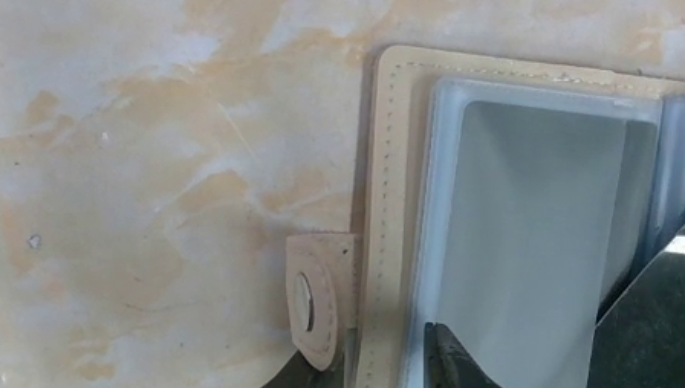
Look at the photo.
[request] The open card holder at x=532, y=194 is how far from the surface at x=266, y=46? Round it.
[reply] 3 inches
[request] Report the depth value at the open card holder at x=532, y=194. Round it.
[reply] 6 inches
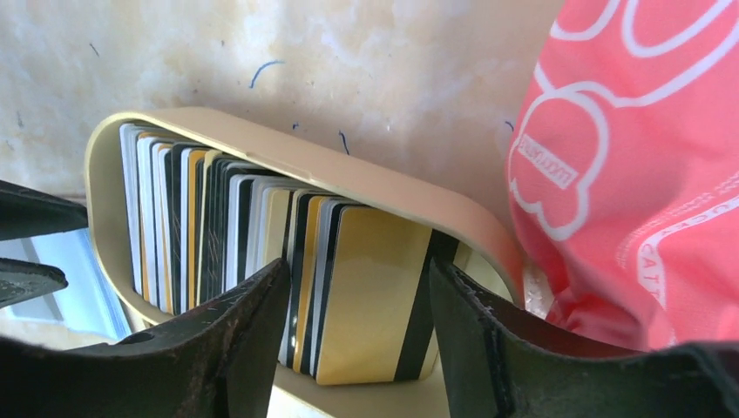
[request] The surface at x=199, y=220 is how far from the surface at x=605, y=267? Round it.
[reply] 6 inches
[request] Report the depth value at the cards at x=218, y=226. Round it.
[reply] 6 inches
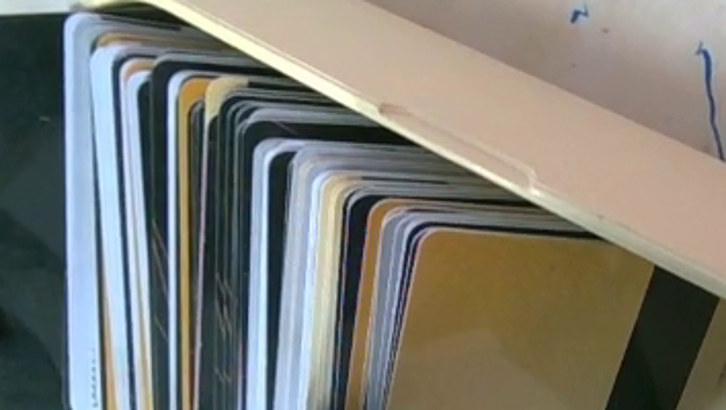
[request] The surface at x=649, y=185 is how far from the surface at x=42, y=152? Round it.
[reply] 4 inches
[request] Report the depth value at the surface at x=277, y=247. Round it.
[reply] 6 inches
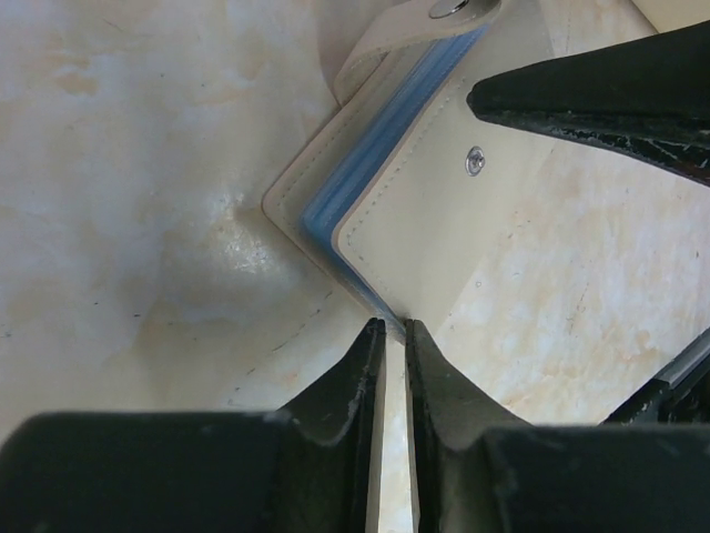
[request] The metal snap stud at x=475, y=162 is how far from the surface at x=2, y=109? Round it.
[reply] 5 inches
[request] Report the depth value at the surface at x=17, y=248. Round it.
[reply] 4 inches
